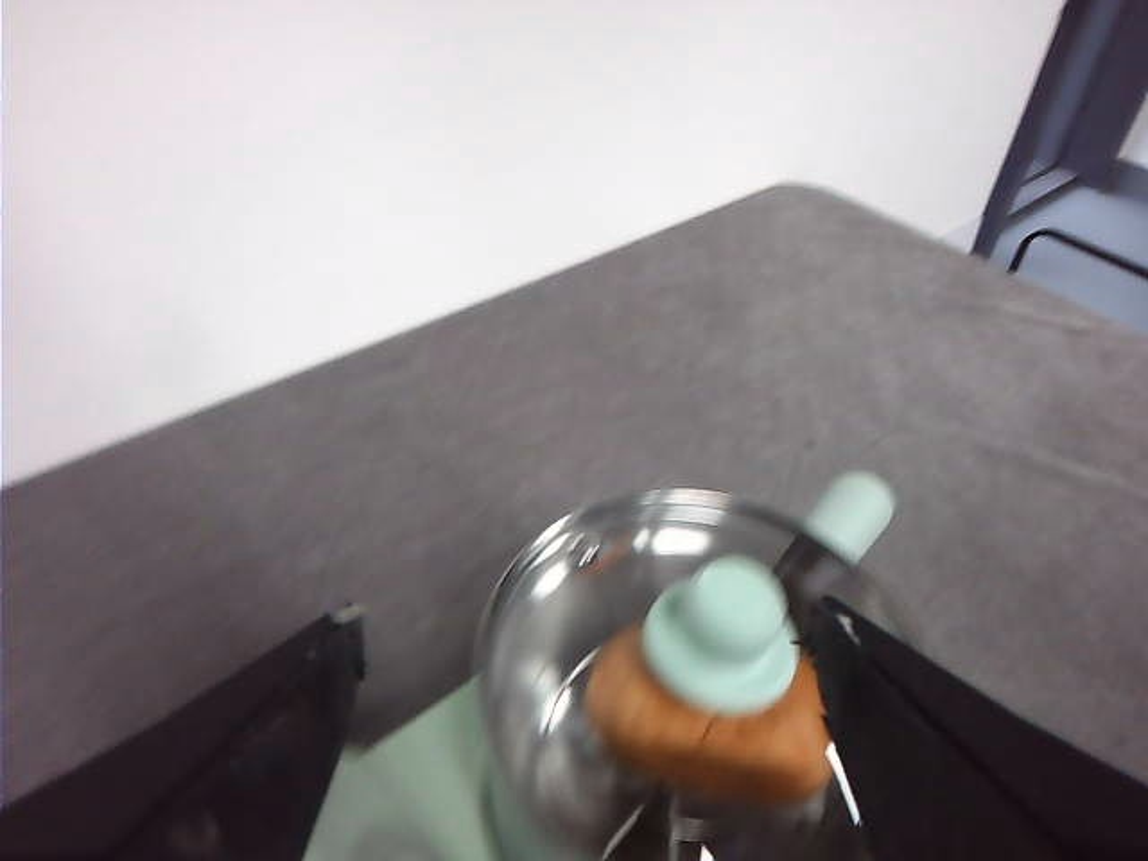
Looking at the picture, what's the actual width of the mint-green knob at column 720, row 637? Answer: 1.8 inches
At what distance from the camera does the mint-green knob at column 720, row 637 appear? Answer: 9.7 inches
